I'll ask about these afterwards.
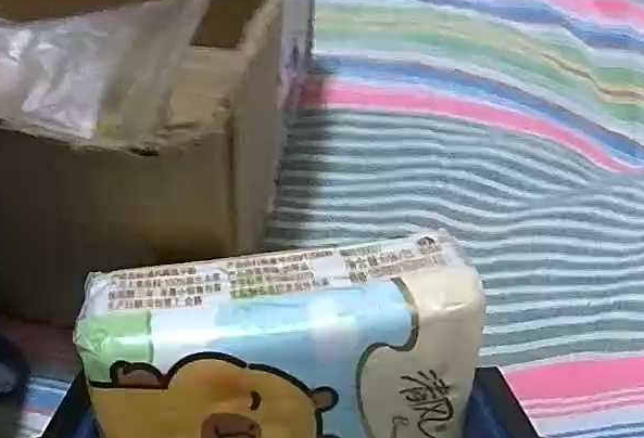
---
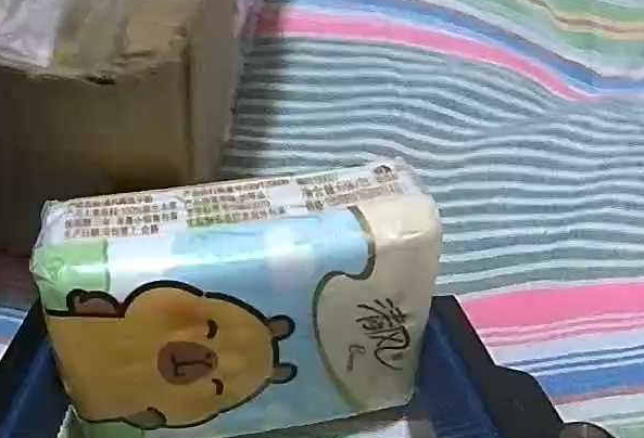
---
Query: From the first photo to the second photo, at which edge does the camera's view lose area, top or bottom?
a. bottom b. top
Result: b. top
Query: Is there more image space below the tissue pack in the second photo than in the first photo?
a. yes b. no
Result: a. yes
